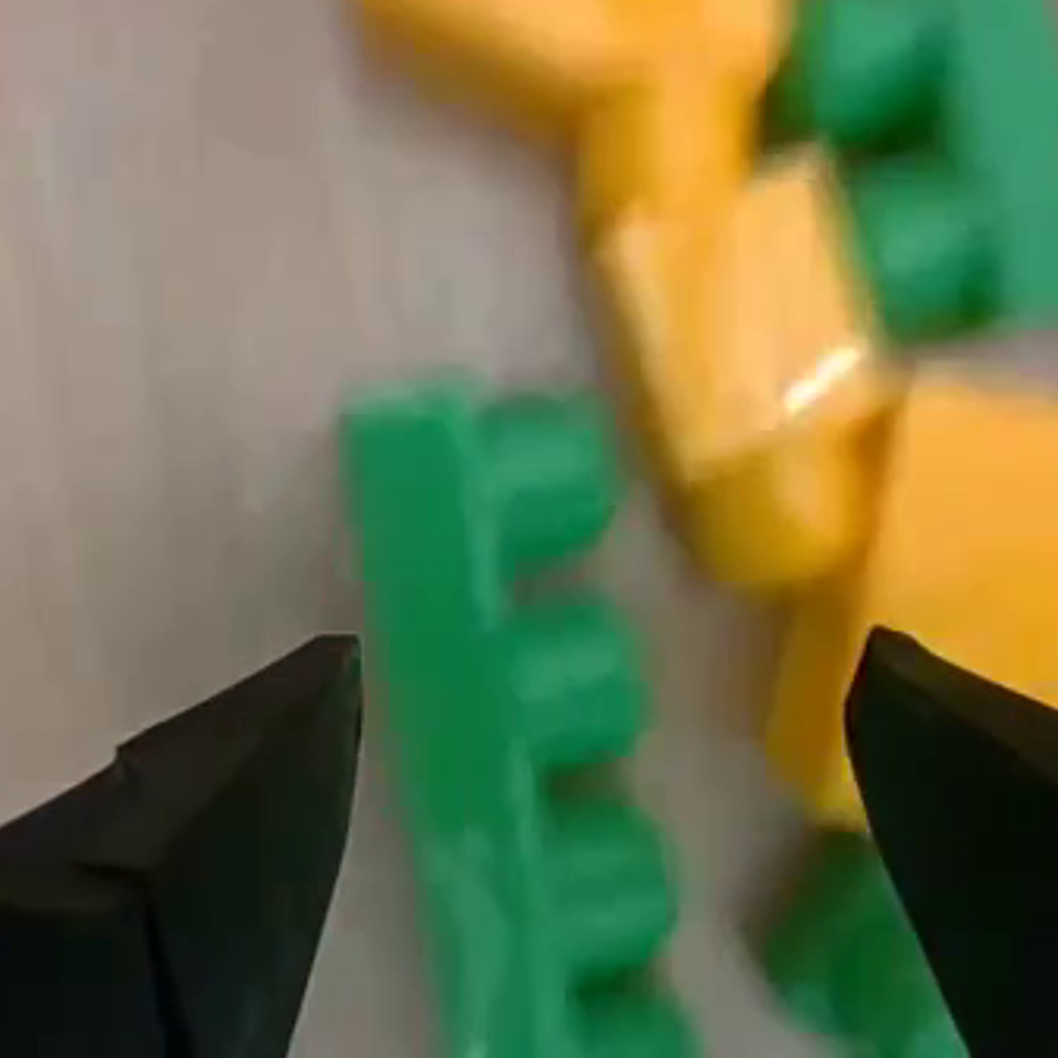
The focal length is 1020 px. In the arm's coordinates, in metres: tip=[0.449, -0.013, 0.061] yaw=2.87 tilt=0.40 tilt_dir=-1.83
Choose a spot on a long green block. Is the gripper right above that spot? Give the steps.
Long green block: at (516, 748)
Spot straight below the gripper: (585, 629)
Error right in the picture ≈ -0.011 m
Error up in the picture ≈ -0.018 m
Picture right, in the arm's axes = (cos(yaw), sin(yaw)) = (cos(2.87), sin(2.87)) = (-0.963, 0.268)
Picture up, in the arm's axes = (-sin(yaw), cos(yaw)) = (-0.268, -0.963)
Move = error right × picture right + error up × picture up = -0.011 × (-0.963, 0.268) + (-0.018) × (-0.268, -0.963) = (0.015, 0.014) m
New position = tip + move = (0.449, -0.013) + (0.015, 0.014) = (0.464, 0.001) m
Length of the move = √(0.015² + 0.014²) = 0.021 m
Lined up (within 0.02 m)? 0.021 ≥ 0.02, so no
